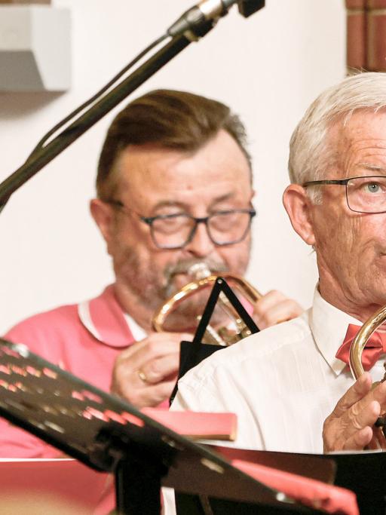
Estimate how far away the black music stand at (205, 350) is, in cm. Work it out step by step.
Edges: (178, 378), (259, 328)
True span ≈ 11.8 cm
Span in pixels = √((259 - 178)² + (378 - 328)²) = 95 px
Focal length ≈ 5280 px
Depth = focal length × true span / span in pixels = 5280 × 11.8 / 95 = 655.8 cm
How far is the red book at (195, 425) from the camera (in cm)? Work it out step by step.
Edges: (143, 412), (237, 418)
True span ≈ 9.8 cm
Span in pixels = √((237 - 143)² + (418 - 412)²) = 94 px
Depth = focal length × true span / span in pixels = 5280 × 9.8 / 94 = 550.5 cm
